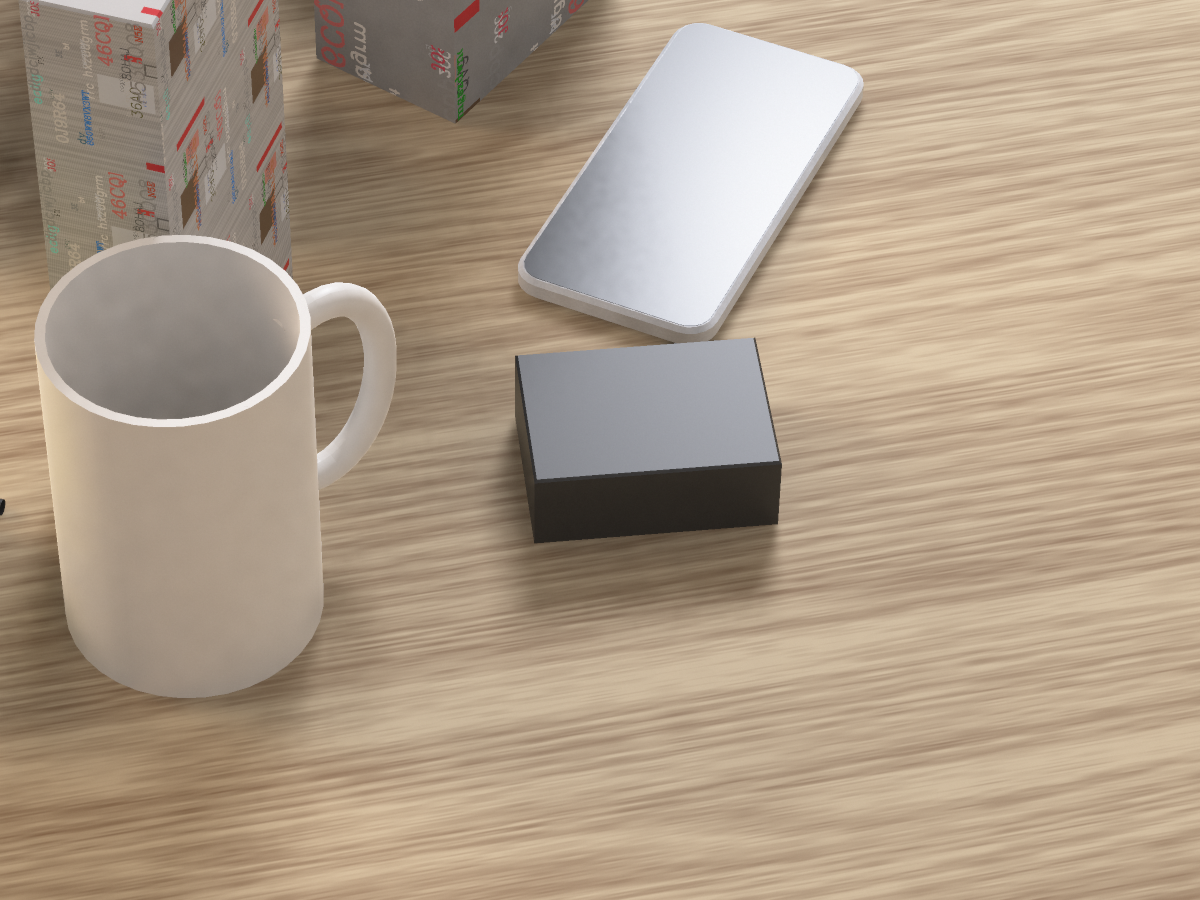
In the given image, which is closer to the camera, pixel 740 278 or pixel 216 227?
pixel 216 227

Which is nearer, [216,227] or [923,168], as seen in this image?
[216,227]

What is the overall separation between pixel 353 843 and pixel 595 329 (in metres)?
0.222

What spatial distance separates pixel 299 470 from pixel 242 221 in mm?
115

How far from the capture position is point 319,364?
132.8cm

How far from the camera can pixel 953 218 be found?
4.527 ft

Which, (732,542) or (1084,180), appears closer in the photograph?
(732,542)

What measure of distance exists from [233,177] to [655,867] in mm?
247

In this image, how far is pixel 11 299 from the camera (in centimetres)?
134.6

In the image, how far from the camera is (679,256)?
53.27 inches

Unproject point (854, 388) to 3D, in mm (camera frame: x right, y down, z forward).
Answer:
(81, -19, 1324)

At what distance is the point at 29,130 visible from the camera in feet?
4.604

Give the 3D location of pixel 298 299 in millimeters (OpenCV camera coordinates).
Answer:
(-85, -43, 1184)

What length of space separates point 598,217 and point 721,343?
3.52 inches

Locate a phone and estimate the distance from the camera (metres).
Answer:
(691, 184), 1.377 metres

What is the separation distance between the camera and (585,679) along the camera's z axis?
4.059 feet

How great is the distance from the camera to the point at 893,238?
4.503 ft

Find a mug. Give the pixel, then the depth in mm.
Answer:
[198, 496], 1169 mm

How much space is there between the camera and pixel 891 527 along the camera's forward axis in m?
1.282
